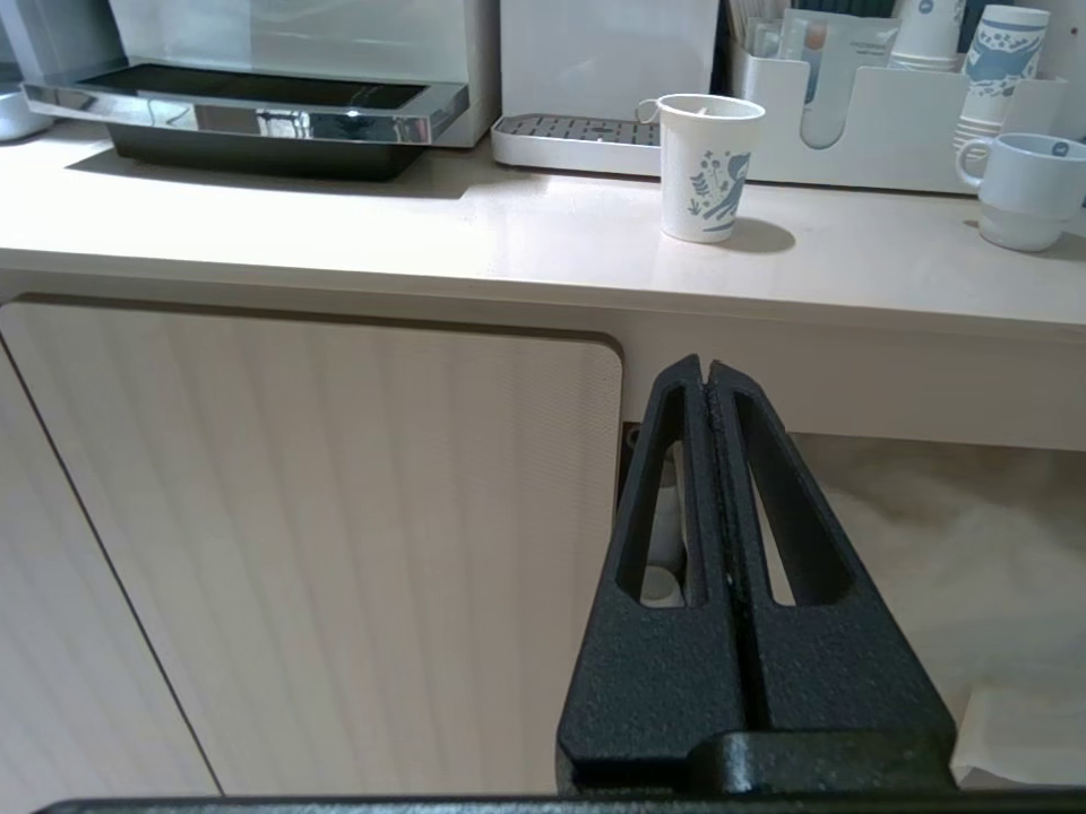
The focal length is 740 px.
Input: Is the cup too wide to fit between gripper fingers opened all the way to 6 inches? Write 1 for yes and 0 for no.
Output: 0
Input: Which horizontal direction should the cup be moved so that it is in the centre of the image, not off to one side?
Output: left
